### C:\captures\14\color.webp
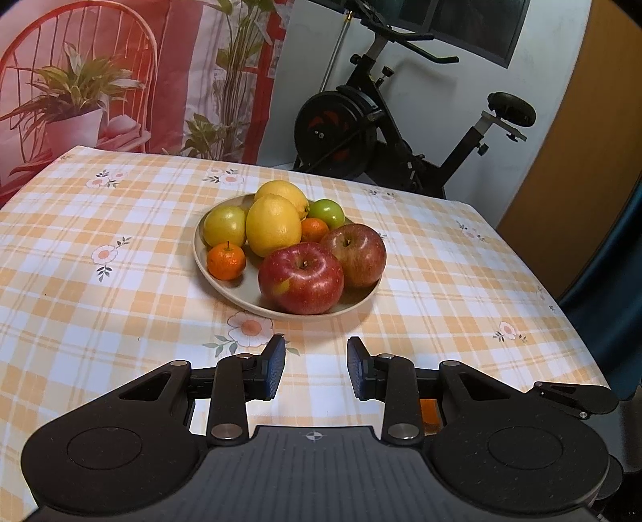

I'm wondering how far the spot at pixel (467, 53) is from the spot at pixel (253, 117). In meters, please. 1.053 m
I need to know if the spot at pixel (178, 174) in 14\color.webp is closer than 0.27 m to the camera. no
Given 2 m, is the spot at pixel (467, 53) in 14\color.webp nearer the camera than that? yes
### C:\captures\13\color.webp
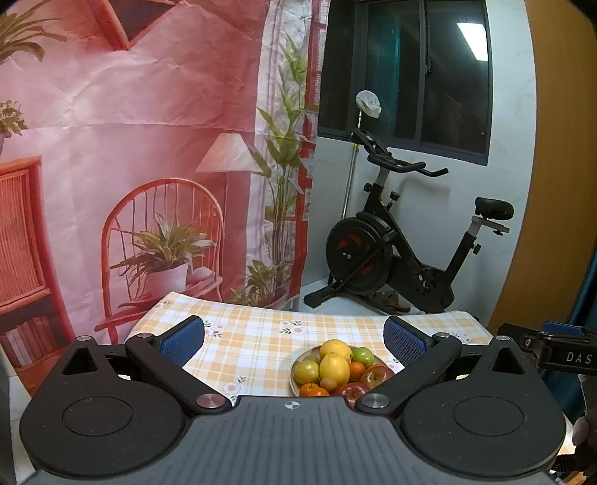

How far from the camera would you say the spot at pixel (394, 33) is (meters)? 1.496 m
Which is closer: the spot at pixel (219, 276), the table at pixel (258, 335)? the table at pixel (258, 335)
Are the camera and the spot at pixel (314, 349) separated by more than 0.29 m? yes
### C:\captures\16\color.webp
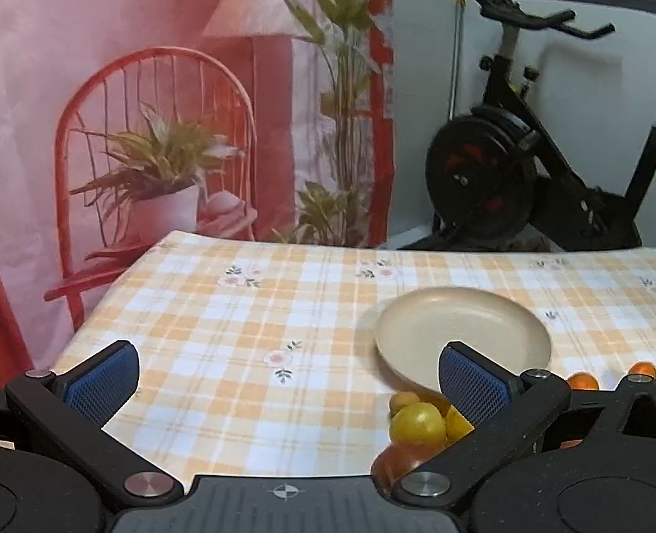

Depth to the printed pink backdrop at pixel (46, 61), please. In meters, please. 0.527 m
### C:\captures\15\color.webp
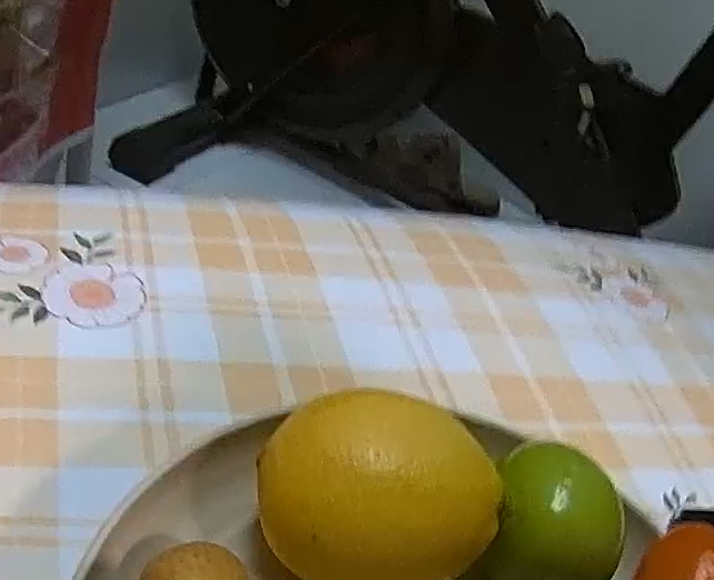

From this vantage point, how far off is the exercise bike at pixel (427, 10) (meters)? 1.192 m
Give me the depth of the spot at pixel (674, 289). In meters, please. 0.441 m
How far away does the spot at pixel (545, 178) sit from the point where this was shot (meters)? 1.225 m
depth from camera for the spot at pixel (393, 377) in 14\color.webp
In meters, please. 0.089 m
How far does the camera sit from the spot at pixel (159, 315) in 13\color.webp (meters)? 0.614 m
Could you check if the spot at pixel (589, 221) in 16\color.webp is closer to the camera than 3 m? yes
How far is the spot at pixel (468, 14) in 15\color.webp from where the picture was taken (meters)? 1.193 m
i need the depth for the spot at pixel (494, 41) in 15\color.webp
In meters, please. 1.177 m
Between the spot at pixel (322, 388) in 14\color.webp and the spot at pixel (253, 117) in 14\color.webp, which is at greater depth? the spot at pixel (253, 117) in 14\color.webp
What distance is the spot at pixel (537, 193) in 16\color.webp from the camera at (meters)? 1.452 m
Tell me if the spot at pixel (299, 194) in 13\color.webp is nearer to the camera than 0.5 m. no
